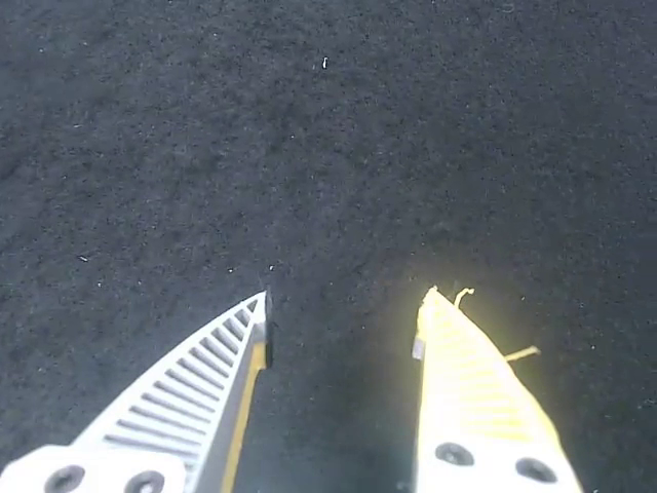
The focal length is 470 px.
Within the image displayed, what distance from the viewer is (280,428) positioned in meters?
0.17

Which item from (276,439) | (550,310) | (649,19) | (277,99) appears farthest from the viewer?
(649,19)

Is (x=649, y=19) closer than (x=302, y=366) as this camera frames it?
No

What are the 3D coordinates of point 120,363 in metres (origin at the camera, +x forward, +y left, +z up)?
(0.178, 0.074, -0.047)

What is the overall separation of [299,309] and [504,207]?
11.3 cm

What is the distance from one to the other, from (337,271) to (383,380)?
0.05 meters

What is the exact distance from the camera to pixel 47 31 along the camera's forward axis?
235 mm

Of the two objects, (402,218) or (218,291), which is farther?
(402,218)

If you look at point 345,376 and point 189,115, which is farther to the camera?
point 189,115

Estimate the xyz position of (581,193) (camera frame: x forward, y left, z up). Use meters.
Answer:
(0.236, -0.134, 0.023)

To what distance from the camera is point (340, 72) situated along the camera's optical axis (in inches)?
9.82

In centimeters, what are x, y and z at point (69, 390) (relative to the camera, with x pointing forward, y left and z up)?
(17.3, 9.1, -5.6)

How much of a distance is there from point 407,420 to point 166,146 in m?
0.16

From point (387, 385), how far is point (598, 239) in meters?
0.13

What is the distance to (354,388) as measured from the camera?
0.18 m

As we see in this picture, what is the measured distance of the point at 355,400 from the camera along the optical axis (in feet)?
0.60

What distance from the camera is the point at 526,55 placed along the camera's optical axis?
27.2 cm

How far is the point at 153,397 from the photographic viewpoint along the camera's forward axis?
3.54 inches

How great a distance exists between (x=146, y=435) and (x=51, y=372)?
0.12 metres

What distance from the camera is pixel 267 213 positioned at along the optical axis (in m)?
0.21

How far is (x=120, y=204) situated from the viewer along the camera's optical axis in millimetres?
205

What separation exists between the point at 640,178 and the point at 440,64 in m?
0.12

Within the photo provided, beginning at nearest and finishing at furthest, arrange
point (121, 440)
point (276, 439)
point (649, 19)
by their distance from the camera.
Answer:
1. point (121, 440)
2. point (276, 439)
3. point (649, 19)
